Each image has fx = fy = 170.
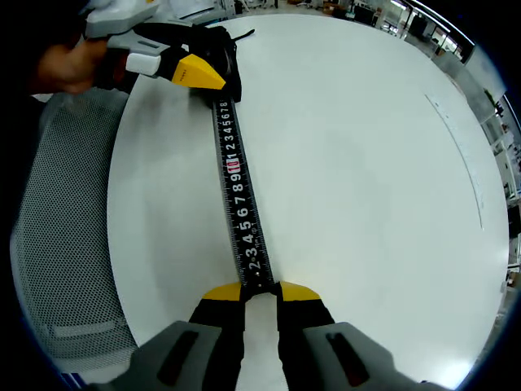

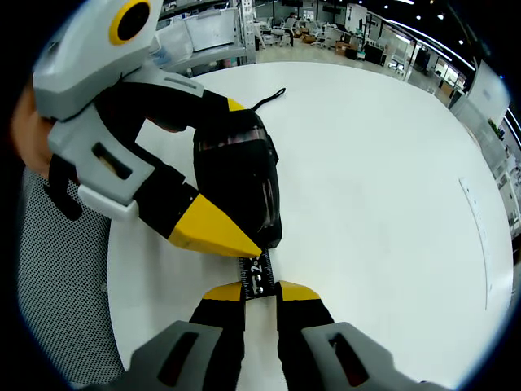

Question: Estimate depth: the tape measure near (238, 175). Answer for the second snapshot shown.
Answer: 8.2 centimeters

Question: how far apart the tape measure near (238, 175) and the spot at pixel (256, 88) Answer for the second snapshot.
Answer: 26.4 centimeters

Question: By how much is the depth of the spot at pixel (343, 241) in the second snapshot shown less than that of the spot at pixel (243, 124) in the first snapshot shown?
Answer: 2.6 centimeters

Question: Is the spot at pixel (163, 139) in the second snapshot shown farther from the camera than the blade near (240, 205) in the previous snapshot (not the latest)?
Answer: yes

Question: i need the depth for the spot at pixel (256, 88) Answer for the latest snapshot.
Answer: 26.3 centimeters

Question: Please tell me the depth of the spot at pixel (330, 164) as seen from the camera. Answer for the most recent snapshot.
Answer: 17.3 centimeters

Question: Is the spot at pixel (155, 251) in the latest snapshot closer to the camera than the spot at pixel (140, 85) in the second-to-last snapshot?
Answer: yes

